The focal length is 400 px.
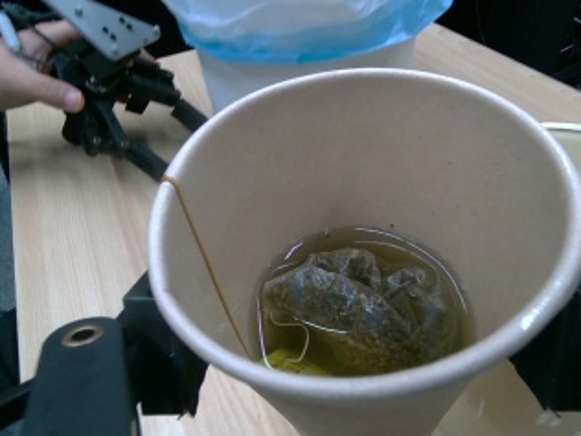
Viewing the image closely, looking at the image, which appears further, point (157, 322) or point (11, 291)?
point (11, 291)

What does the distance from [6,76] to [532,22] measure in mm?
1693

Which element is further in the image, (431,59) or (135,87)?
(431,59)

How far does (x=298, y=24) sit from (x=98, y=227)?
0.776 ft

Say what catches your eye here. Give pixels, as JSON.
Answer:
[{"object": "cup", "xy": [368, 181]}, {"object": "wet tea bag", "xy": [359, 295]}]

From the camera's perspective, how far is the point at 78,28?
0.315 metres

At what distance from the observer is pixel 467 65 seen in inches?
20.01

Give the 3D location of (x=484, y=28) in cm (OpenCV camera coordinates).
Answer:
(78.2, -76.3, 155.3)

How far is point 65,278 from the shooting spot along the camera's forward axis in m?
0.315

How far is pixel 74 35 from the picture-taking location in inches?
13.84

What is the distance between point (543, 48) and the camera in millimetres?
1469

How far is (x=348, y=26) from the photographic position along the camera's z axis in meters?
0.243

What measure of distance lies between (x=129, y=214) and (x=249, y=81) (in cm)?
15.9

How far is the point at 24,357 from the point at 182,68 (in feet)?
1.321

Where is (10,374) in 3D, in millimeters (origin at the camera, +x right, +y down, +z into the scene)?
(-235, 131, 348)

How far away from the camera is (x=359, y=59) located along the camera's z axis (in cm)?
26.7

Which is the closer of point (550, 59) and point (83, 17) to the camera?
point (83, 17)

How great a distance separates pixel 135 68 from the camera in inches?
15.47
